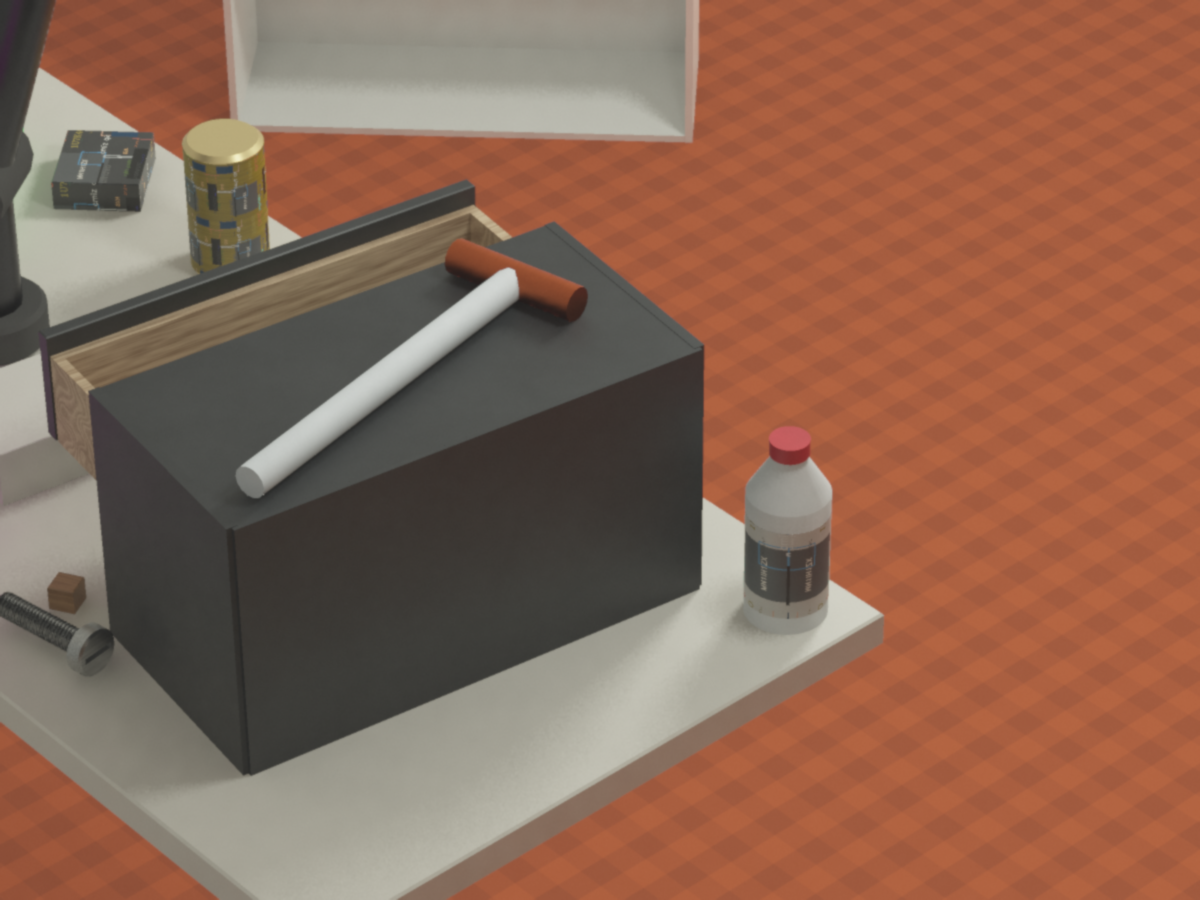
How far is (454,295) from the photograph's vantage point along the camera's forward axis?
316.6cm

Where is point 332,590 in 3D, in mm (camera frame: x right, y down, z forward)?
(-186, 98, 3018)

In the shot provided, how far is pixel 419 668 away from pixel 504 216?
2.055 metres

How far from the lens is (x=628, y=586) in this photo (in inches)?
125.55

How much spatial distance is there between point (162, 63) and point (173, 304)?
7.387 feet

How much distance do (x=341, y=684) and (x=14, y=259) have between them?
57.4 centimetres

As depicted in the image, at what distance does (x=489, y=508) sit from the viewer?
3.066 meters

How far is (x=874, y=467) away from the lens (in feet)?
15.441

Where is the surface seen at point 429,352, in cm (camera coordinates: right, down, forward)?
(-12.0, -6.9, 307.3)

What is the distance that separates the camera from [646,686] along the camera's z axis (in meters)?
3.143

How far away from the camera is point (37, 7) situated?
10.800 feet

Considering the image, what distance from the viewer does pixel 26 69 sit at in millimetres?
3331

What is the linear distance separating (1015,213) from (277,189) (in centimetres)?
87.4

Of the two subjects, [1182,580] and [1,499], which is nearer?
[1,499]

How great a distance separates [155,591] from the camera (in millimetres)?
3090

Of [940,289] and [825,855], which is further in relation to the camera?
[940,289]

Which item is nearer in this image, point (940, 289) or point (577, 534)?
point (577, 534)
